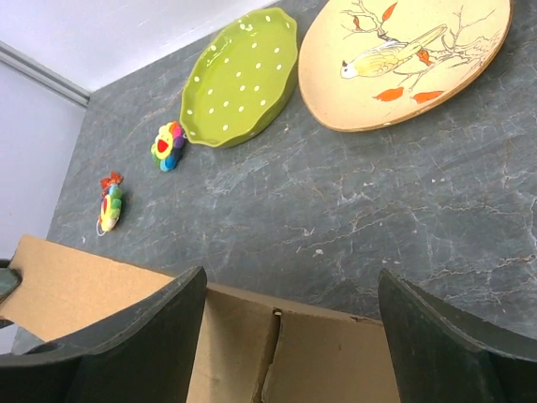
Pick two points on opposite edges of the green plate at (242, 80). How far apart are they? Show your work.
Physical size ≈ 19.1 cm
Edges: (189, 141), (295, 21)
Apparent size = √((295 - 189)² + (141 - 21)²) = 160 px
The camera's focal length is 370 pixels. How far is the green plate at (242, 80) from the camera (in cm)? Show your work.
Depth = focal length × physical size / apparent size = 370 × 19.1 / 160 = 44.2 cm
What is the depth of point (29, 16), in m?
0.609
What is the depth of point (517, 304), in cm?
24.1
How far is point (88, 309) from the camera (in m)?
0.197
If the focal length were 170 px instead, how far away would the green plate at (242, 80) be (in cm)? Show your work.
Depth = focal length × physical size / apparent size = 170 × 19.1 / 160 = 20.3 cm
